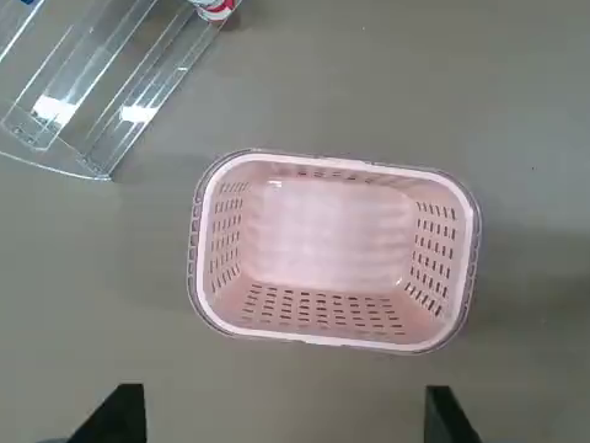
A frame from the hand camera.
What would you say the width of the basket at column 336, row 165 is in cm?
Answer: 19.9
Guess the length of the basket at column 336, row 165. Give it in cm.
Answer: 30.0
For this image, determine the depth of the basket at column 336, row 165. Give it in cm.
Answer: 49.2
